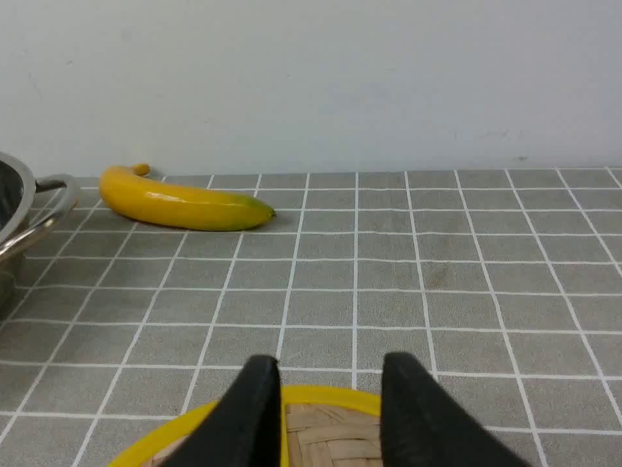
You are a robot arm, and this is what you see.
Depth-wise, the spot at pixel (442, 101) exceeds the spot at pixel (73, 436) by 22.5 cm.
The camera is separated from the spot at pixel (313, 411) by 31.0 cm.
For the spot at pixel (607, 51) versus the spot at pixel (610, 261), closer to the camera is the spot at pixel (610, 261).
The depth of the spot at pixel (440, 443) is 8.1 cm.
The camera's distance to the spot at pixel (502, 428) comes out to 30.9 cm.
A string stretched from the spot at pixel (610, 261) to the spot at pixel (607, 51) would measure 19.8 cm.
